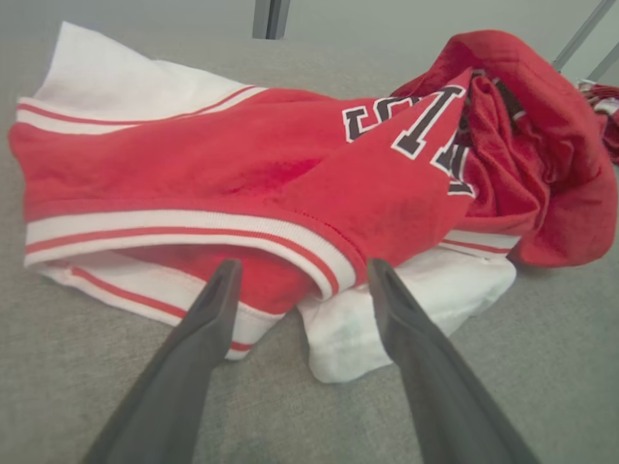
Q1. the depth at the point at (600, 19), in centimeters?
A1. 94.2

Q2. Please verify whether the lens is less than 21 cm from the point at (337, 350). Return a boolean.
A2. true

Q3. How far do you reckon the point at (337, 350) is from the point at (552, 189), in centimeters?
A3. 16.3

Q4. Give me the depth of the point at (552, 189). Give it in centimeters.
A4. 18.5

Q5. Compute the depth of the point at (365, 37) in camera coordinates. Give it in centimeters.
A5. 72.1

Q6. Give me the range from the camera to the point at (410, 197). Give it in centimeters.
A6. 13.7

